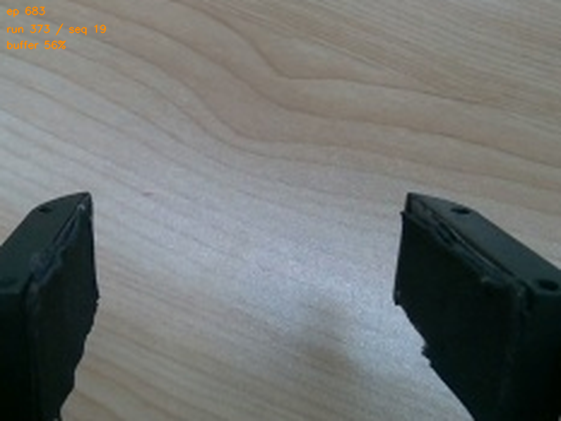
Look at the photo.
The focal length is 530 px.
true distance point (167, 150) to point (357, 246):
61 mm
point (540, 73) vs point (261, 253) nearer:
point (261, 253)
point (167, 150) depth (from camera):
152 mm
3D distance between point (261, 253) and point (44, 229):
73 mm
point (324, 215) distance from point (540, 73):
85 mm
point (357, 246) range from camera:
149 mm
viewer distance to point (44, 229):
80 mm
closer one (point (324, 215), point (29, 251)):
point (29, 251)
